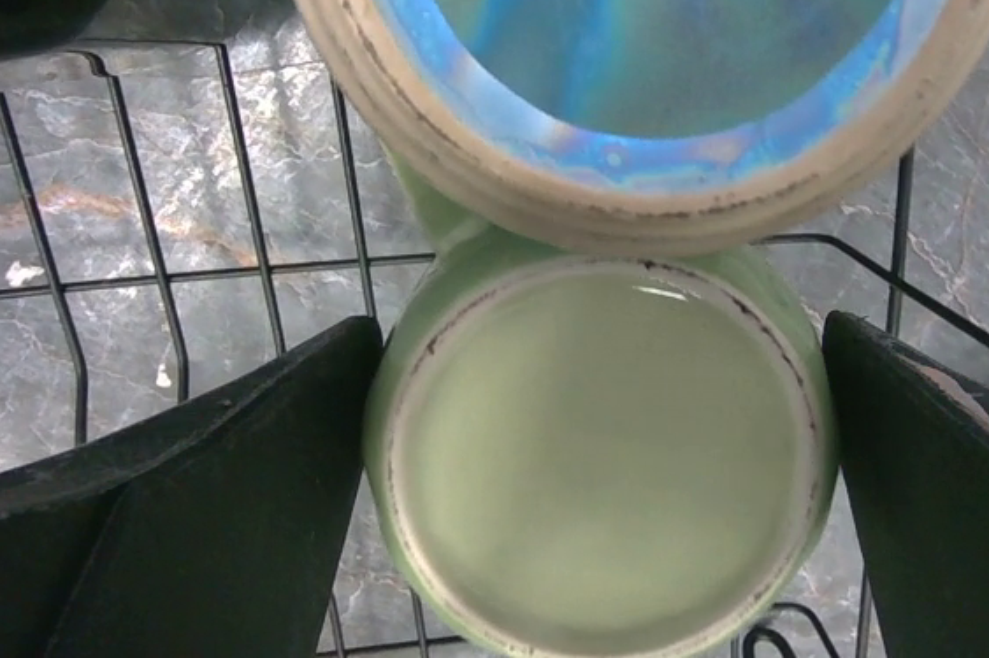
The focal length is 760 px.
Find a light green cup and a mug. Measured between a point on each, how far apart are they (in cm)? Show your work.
Light green cup: pixel (599, 429), depth: about 12.0 cm
Mug: pixel (650, 13), depth: about 7.9 cm
Offset across the image: about 5.4 cm
Depth offset = 12.0 - 7.9 = 4.1 cm
Distance = sqrt(offset across the image^2 + depth offset^2) = sqrt(5.4^2 + 4.1^2) = 6.8 cm
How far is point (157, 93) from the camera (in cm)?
20.5
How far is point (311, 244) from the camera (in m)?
0.22
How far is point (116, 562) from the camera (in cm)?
6.9
